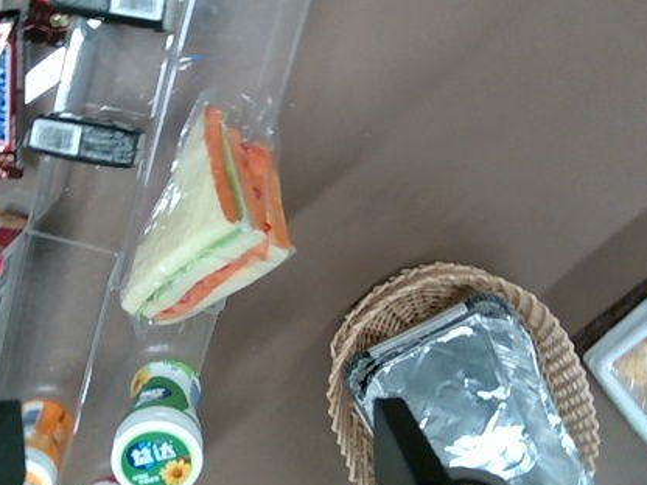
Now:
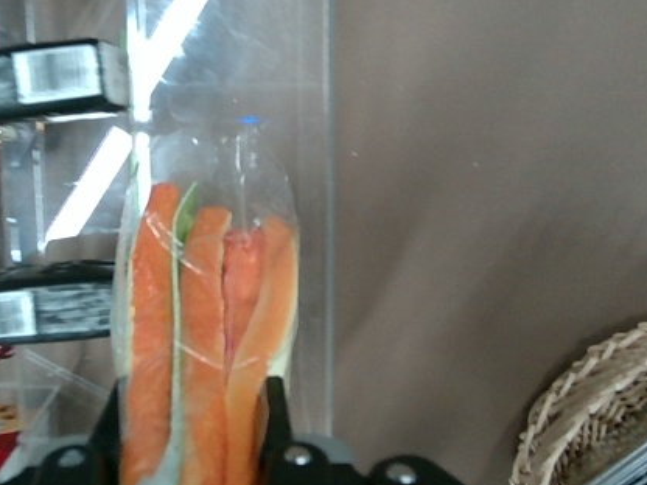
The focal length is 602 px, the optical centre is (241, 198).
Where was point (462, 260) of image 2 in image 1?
[342, 195]
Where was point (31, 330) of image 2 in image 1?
[75, 151]
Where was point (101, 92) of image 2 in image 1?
[161, 19]
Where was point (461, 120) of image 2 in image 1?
[367, 102]
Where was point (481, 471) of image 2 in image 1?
[315, 340]
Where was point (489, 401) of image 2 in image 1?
[332, 293]
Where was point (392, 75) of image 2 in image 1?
[332, 59]
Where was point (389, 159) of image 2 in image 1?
[314, 115]
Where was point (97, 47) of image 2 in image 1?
out of view
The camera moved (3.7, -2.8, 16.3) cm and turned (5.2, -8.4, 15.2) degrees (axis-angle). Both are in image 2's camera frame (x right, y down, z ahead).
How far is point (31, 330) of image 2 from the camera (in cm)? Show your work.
Same point in image 1: (75, 151)
Lens distortion: small
Corrected for the turn = (75, 151) rotated by (-5.2, 8.4, -15.2) degrees = (167, 238)
Parallax in x = 167 - 31 = 136 px
Pixels from centre = 167 - 241 = -74 px
Depth = (focal length * move right - pixels from centre * move ahead) / parallax = (602 * 3.7 - (-74) * 16.3) / 136 = (2227.4 - (-1206.2)) / 136 = 3433.6 / 136 = 25.2 cm
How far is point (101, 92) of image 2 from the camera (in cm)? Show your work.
Same point in image 1: (161, 19)
Lens distortion: small
Corrected for the turn = (161, 19) rotated by (-5.2, 8.4, -15.2) degrees = (214, 93)
Parallax in x = 214 - 101 = 113 px
Pixels from centre = 214 - 241 = -27 px
Depth = (focal length * move right - pixels from centre * move ahead) / parallax = (602 * 3.7 - (-27) * 16.3) / 113 = (2227.4 - (-440.1)) / 113 = 2667.5 / 113 = 23.6 cm
